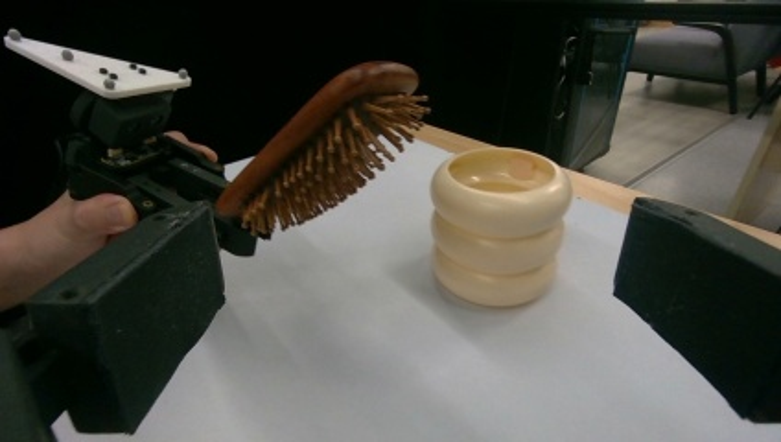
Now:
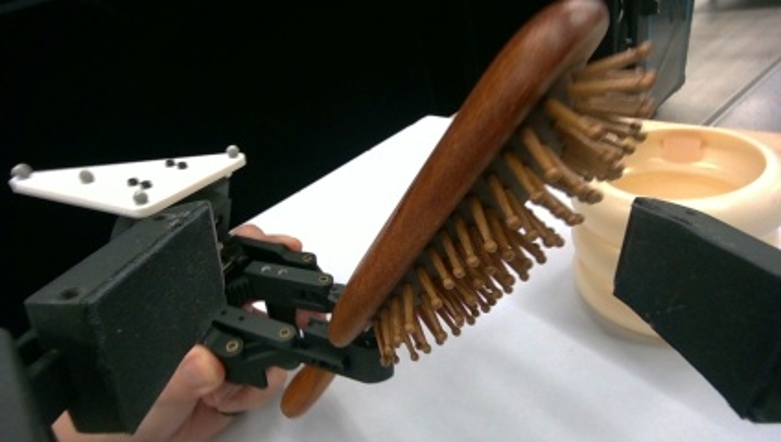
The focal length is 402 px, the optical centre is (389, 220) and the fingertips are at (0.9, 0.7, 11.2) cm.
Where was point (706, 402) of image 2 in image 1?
[498, 353]
